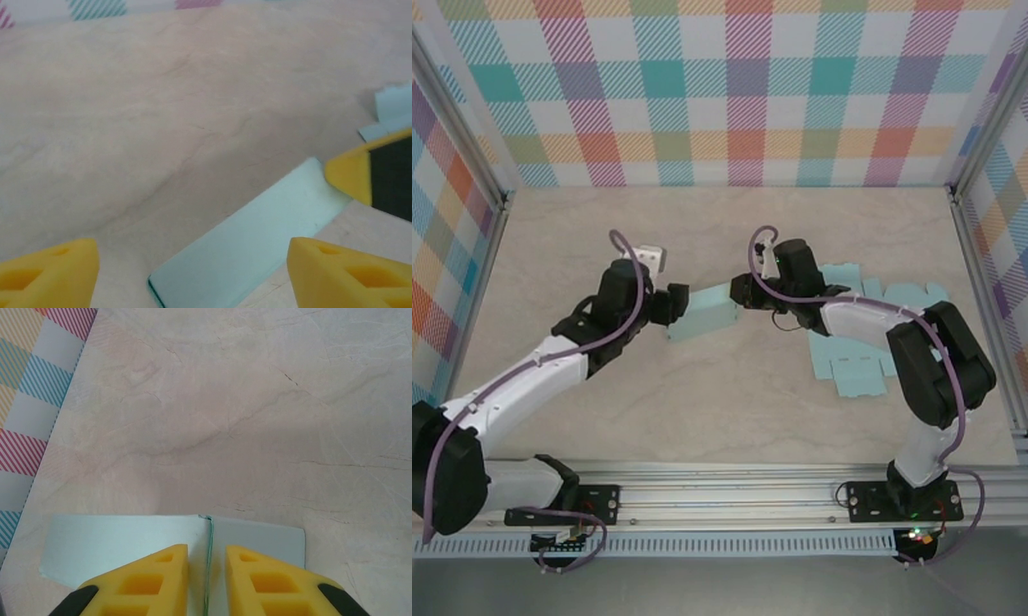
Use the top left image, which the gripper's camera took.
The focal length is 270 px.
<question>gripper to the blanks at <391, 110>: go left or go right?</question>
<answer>right</answer>
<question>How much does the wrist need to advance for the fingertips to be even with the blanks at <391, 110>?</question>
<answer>28.6 cm</answer>
